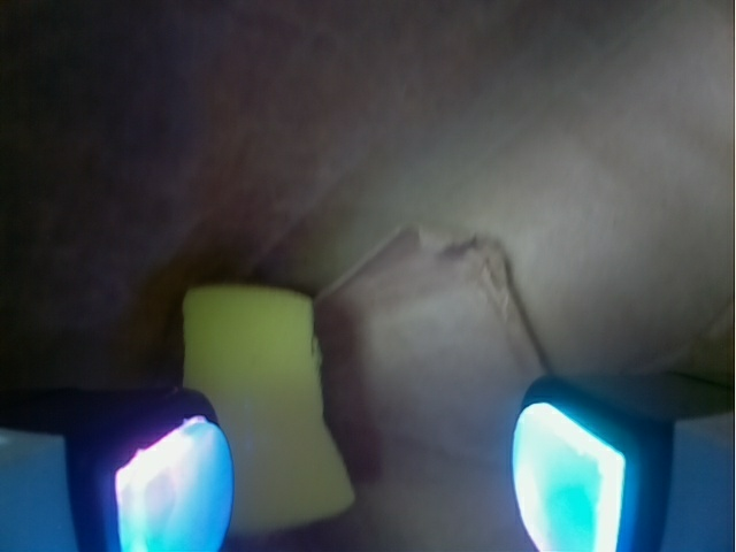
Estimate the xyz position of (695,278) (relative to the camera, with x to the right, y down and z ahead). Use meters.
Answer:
(0.071, -0.001, 0.072)

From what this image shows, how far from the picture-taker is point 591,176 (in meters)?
0.081

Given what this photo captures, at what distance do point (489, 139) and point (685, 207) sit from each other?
1.75 inches

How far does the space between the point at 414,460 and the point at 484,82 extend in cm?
9.6

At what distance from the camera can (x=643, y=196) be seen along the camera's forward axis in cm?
7.6

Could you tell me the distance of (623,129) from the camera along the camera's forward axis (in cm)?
7.8

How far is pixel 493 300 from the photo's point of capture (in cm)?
8.8

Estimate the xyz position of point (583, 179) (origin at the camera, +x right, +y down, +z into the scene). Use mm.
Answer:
(52, -23, 82)

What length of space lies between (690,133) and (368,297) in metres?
0.081

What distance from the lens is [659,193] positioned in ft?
0.246

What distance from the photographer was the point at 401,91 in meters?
0.089

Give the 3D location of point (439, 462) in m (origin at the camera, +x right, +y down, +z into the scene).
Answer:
(0.022, 0.045, 0.093)

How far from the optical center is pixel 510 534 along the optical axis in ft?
0.280

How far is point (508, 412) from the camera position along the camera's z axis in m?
0.086

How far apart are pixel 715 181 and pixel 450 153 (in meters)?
0.057

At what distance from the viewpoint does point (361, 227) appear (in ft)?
0.336

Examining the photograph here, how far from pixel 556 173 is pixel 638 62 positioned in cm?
3.0

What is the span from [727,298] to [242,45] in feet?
0.359
